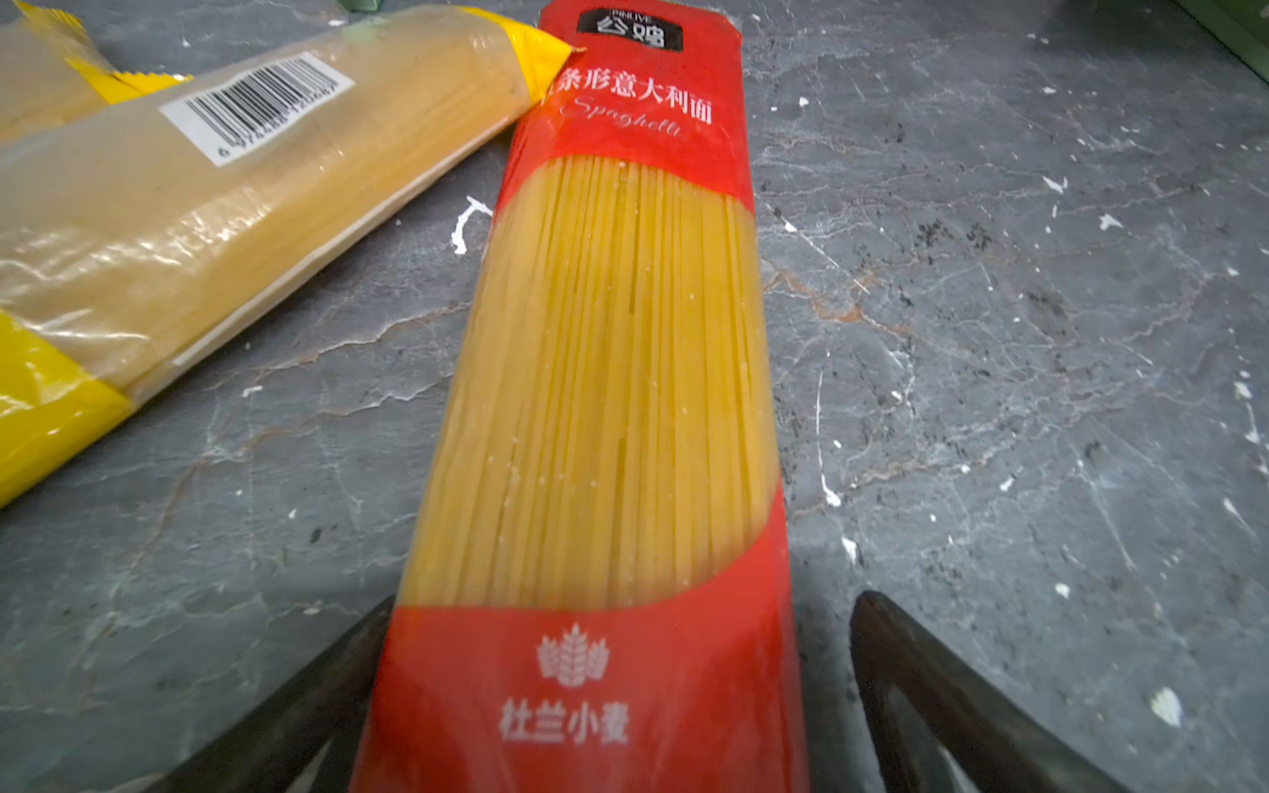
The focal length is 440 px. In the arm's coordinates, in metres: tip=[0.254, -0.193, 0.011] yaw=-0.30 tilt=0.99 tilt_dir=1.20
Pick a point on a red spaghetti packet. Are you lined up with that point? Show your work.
Red spaghetti packet: pixel (650, 698)
Where the gripper would land if lowered straight down: (630, 632)
Error right in the image ~ 0.002 m
Error up in the image ~ -0.009 m
Image right, in the arm's axes = (cos(yaw), sin(yaw)) = (cos(-0.30), sin(-0.30)) = (0.955, -0.296)
Image up, in the arm's axes = (-sin(yaw), cos(yaw)) = (0.296, 0.955)
Move = error right * image right + error up * image up = 0.002 * (0.955, -0.296) + (-0.009) * (0.296, 0.955) = (-0.001, -0.009) m
Goal = tip + move = (0.254, -0.193) + (-0.001, -0.009) = (0.253, -0.202) m
Distance to move = sqrt((-0.001)**2 + (-0.009)**2) = 0.009 m
Lined up (within 0.02 m)? 0.009 < 0.02, so yes
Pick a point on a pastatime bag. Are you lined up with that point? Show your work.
Pastatime bag: pixel (592, 653)
Where the gripper would land if lowered straight down: (630, 632)
Error right in the image ~ -0.009 m
Error up in the image ~ -0.003 m
Image right, in the arm's axes = (cos(yaw), sin(yaw)) = (cos(-0.30), sin(-0.30)) = (0.955, -0.296)
Image up, in the arm's axes = (-sin(yaw), cos(yaw)) = (0.296, 0.955)
Move = error right * image right + error up * image up = -0.009 * (0.955, -0.296) + (-0.003) * (0.296, 0.955) = (-0.009, 0.000) m
Goal = tip + move = (0.254, -0.193) + (-0.009, 0.000) = (0.245, -0.193) m
Distance to move = sqrt((-0.009)**2 + 0.000**2) = 0.009 m
Lined up (within 0.02 m)? 0.009 < 0.02, so yes
